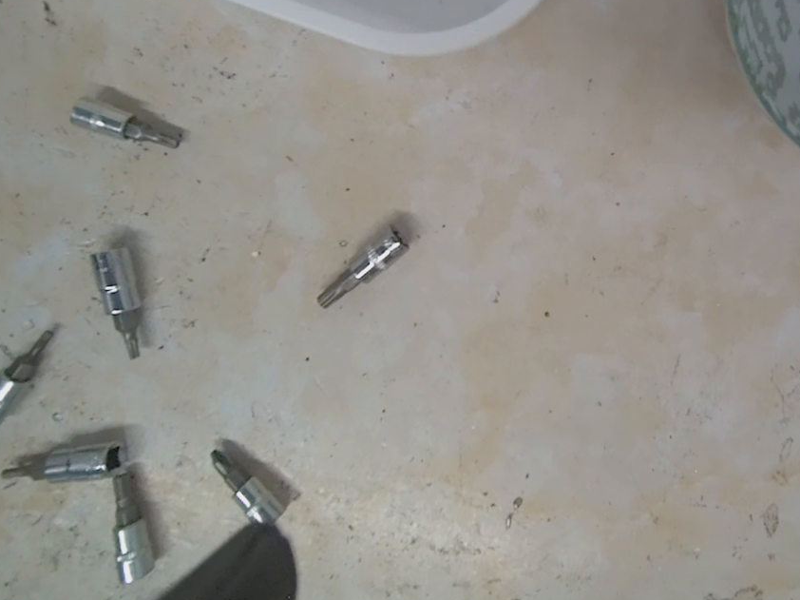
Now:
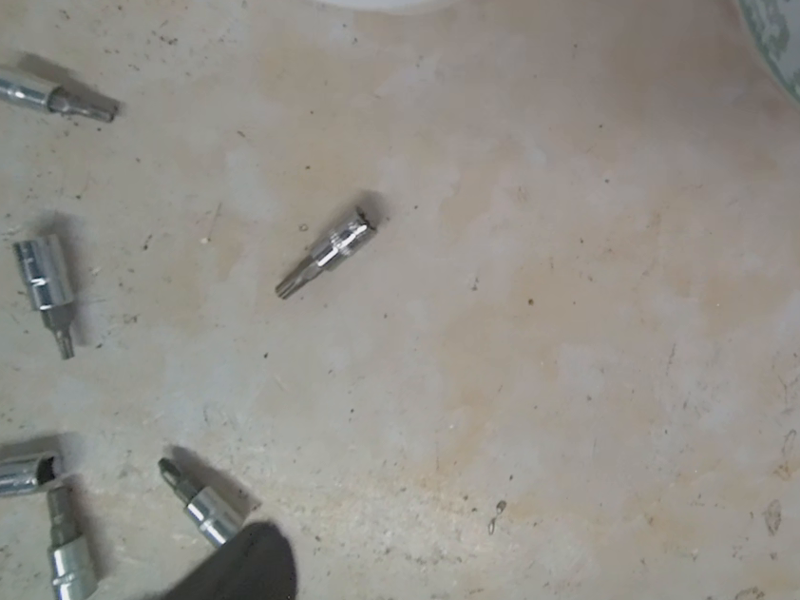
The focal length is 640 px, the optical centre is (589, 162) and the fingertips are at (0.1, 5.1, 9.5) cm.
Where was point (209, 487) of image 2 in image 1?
[255, 477]
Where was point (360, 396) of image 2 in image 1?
[391, 398]
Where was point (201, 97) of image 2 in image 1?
[255, 126]
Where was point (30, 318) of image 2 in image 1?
[102, 321]
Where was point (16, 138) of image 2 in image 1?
[94, 161]
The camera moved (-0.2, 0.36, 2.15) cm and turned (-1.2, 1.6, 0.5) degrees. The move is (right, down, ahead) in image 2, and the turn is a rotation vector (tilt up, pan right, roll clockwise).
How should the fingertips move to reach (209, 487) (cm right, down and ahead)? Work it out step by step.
Same point in image 1: (255, 477)
Lens distortion: small
Without the rotation = (255, 477) rotated by (1.2, -1.6, -0.5) degrees = (238, 468)
Shift in x = 238 - 209 = 29 px
Pixels from centre = 238 - 589 = -351 px
Depth = (focal length * move right - pixels from centre * move ahead) / shift = (640 * (-0.2) - (-351) * 2.15) / 29 = (-128 - (-754.65)) / 29 = 626.65 / 29 = 21.6 cm
Right of the camera ~ -12.8 cm
Down from the camera ~ 10.2 cm
From the fingertips = (right, down, depth) - fingertips = (-12.8, 10.2, 21.6) - (0.1, 5.1, 9.5) = (-12.9, 5.1, 12.1) cm
If I closed now, would that point be between the fingertips? no
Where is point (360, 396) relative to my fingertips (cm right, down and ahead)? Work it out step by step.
Same point in image 1: (391, 398)
Lens distortion: small
Without the rotation = (391, 398) rotated by (1.2, -1.6, -0.5) degrees = (375, 387)
Shift in x = 375 - 360 = 15 px
Pixels from centre = 375 - 589 = -214 px
Depth = (focal length * move right - pixels from centre * move ahead) / shift = (640 * (-0.2) - (-214) * 2.15) / 15 = (-128 - (-460.1)) / 15 = 332.1 / 15 = 22.1 cm
Right of the camera ~ -7.9 cm
Down from the camera ~ 7.5 cm
From the fingertips = (right, down, depth) - fingertips = (-7.9, 7.5, 22.1) - (0.1, 5.1, 9.5) = (-8.0, 2.4, 12.6) cm
If I closed now, would that point be between the fingertips? no
